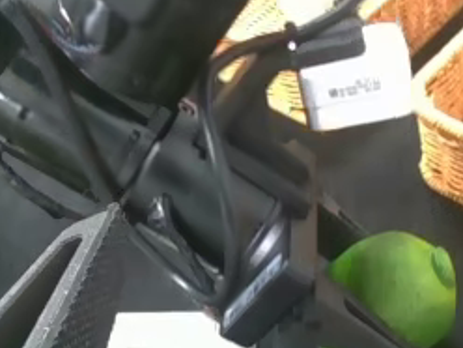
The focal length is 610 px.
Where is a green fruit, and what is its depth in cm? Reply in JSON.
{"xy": [394, 272], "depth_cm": 28.7}
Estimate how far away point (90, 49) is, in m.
0.216
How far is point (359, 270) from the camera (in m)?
0.294
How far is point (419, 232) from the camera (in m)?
0.383
